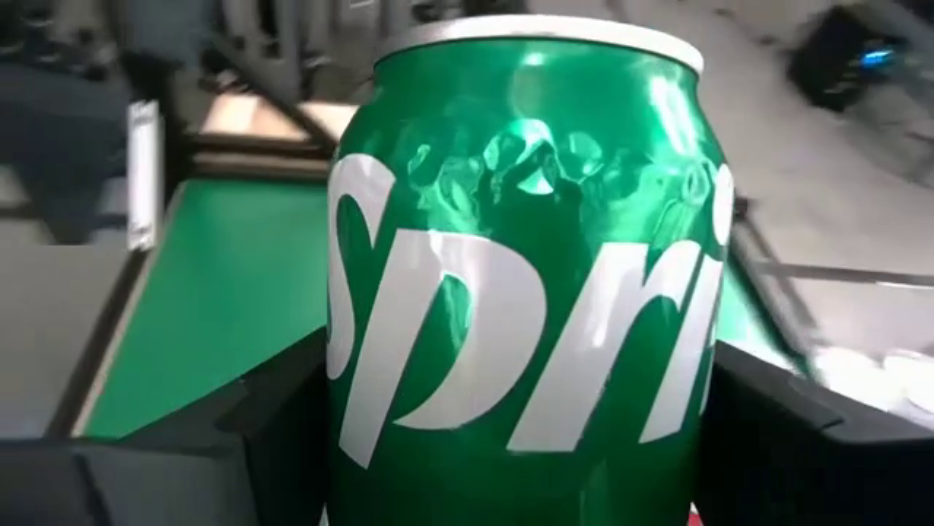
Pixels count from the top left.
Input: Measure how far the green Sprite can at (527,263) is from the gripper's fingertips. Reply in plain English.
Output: The gap from the gripper tips to the green Sprite can at (527,263) is around 0.058m.
